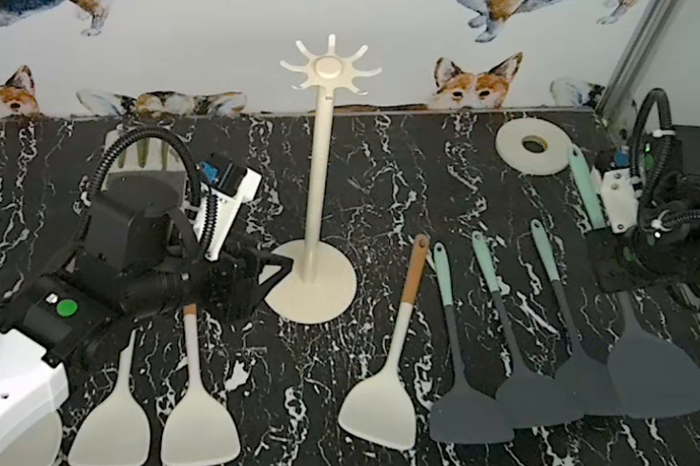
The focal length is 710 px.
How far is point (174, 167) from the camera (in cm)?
115.8
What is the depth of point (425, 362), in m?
0.946
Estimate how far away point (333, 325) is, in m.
0.987
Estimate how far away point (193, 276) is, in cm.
63.5
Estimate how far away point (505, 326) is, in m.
0.974
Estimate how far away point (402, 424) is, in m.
0.879
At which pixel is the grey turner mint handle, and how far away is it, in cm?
(522, 396), 92.2 cm
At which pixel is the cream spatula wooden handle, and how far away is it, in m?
(116, 434), 0.870 m
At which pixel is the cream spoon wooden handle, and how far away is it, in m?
(35, 450), 0.845 m
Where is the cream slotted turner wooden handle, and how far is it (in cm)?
(382, 410), 88.9 cm
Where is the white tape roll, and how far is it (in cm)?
(528, 145), 119.0 cm
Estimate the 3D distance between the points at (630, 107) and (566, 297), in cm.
42.2
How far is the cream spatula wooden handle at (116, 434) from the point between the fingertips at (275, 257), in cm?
32.5
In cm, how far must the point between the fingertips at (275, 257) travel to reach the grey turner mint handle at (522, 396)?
42.5
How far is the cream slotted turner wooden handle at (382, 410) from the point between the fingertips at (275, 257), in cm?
29.2
